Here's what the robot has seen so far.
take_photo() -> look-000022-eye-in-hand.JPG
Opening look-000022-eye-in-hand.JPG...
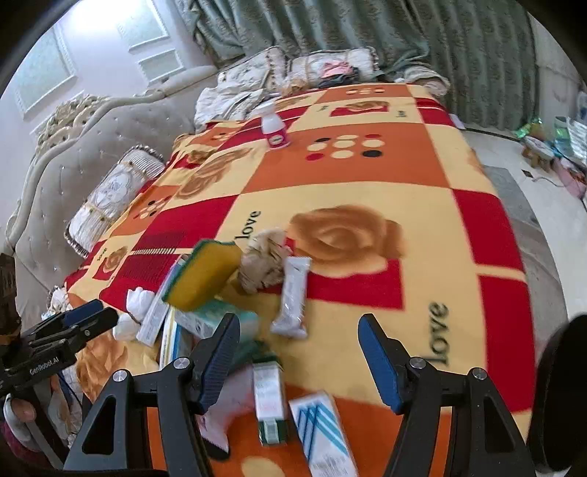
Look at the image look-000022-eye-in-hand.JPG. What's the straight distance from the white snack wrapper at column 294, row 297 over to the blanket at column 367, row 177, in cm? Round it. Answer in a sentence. Between the white snack wrapper at column 294, row 297 and the blanket at column 367, row 177, the distance is 21 centimeters.
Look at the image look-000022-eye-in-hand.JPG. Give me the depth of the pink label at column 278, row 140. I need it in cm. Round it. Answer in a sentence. The estimated depth of the pink label at column 278, row 140 from the camera is 44 centimeters.
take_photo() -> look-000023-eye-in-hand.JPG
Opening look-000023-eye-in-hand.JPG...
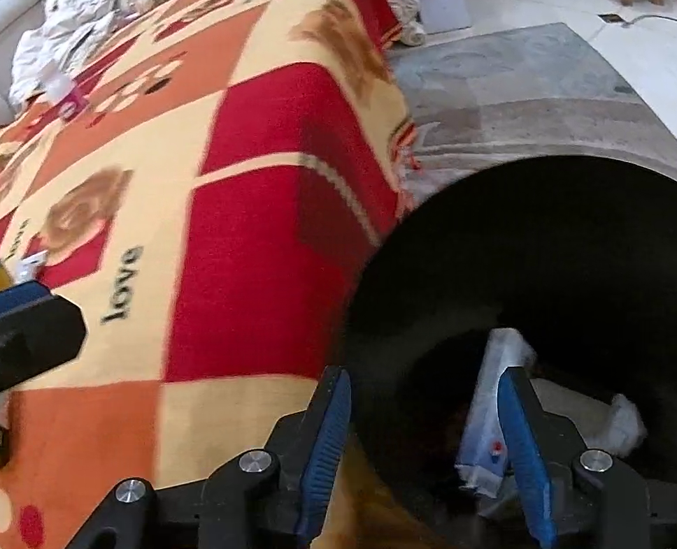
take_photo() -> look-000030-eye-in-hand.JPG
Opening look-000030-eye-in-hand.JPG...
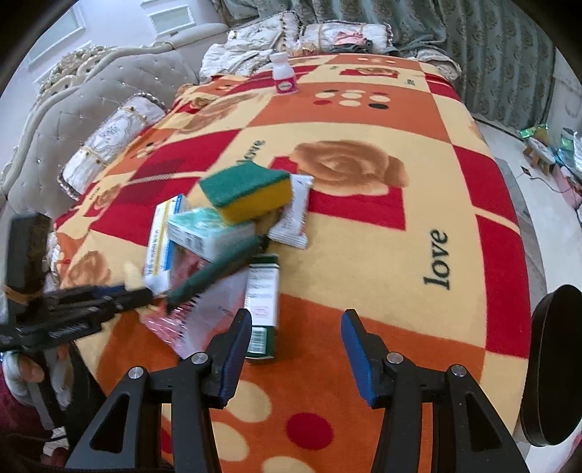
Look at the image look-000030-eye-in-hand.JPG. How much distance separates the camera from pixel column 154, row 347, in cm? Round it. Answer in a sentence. The distance from the camera to pixel column 154, row 347 is 17 centimeters.
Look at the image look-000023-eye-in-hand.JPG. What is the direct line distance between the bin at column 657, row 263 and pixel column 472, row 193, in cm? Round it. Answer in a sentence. The distance separating the bin at column 657, row 263 and pixel column 472, row 193 is roughly 12 centimeters.
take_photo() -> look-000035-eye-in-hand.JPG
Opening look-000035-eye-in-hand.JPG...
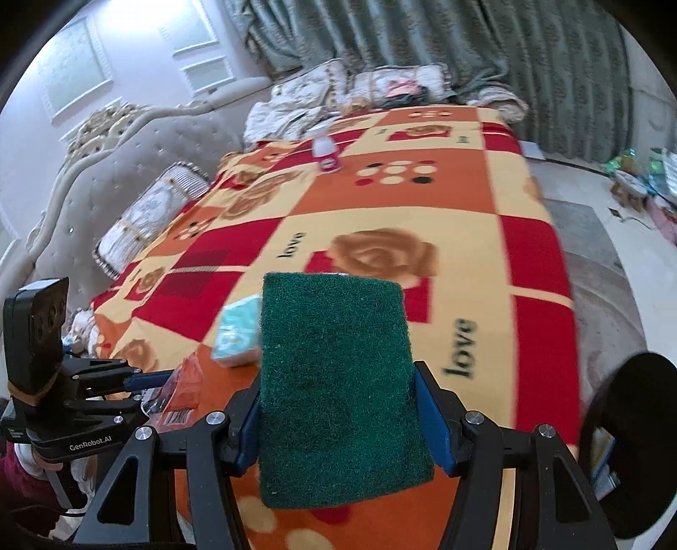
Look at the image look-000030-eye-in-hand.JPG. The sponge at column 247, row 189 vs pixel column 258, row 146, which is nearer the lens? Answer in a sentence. Of the sponge at column 247, row 189 and pixel column 258, row 146, the camera is closer to the sponge at column 247, row 189.
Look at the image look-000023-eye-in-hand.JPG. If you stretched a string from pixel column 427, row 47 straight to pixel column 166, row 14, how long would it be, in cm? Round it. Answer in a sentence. Going straight from pixel column 427, row 47 to pixel column 166, row 14 covers 85 centimeters.
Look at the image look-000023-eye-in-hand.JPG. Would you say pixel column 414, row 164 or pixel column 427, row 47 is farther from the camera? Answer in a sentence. Between pixel column 414, row 164 and pixel column 427, row 47, the one lying at greater depth is pixel column 427, row 47.
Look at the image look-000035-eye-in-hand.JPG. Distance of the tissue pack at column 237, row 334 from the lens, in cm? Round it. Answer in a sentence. As far as I can tell, the tissue pack at column 237, row 334 is 25 centimeters from the camera.
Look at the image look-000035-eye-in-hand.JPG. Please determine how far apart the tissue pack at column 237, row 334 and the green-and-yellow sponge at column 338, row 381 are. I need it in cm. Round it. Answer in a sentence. Taking depth into account, the tissue pack at column 237, row 334 and the green-and-yellow sponge at column 338, row 381 are 19 centimeters apart.
